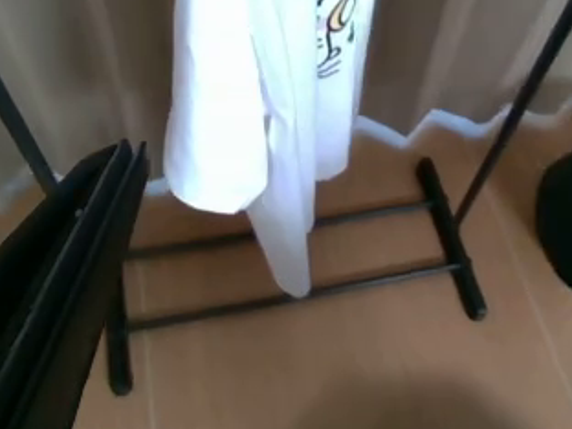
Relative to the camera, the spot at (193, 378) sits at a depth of 122.3 cm.
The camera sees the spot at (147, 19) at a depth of 103.5 cm.
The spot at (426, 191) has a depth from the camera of 141.7 cm.
